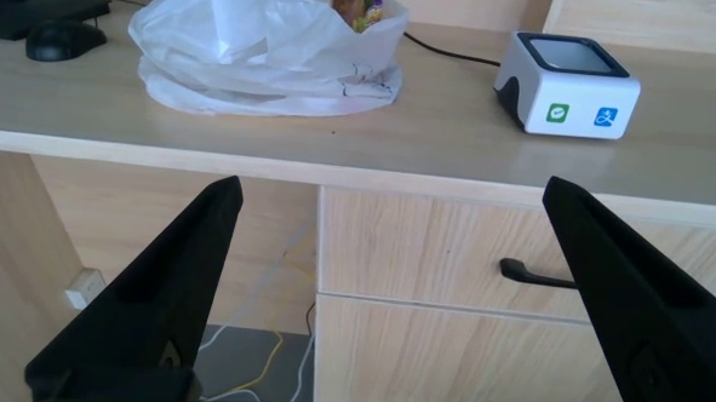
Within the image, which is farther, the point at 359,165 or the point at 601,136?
the point at 601,136

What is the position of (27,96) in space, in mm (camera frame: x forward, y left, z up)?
(360, 295, 94)

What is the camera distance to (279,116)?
13.98 inches

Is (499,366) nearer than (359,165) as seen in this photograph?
No

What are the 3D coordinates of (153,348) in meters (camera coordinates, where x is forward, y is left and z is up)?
(0.072, 0.037, -0.027)

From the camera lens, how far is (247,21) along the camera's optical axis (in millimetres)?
261

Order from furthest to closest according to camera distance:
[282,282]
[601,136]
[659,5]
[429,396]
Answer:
[282,282] > [659,5] > [429,396] > [601,136]

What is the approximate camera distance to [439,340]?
42.4cm

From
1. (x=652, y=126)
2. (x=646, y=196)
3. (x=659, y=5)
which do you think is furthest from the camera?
(x=659, y=5)

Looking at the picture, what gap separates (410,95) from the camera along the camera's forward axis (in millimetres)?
425

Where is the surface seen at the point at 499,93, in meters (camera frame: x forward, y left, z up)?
(0.422, -0.153, 0.115)

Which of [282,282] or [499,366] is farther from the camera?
[282,282]

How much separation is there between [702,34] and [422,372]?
0.753 metres

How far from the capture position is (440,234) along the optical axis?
334mm

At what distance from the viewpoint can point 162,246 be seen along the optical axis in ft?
0.296

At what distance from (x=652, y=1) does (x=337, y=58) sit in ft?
2.122

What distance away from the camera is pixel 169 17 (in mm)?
260

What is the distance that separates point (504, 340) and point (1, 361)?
1.143 m

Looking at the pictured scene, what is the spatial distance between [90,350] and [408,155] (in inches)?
10.76

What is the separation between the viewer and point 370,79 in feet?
1.242

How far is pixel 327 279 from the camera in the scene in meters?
0.380

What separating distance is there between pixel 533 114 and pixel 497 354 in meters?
0.259

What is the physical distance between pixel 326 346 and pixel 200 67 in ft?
1.049
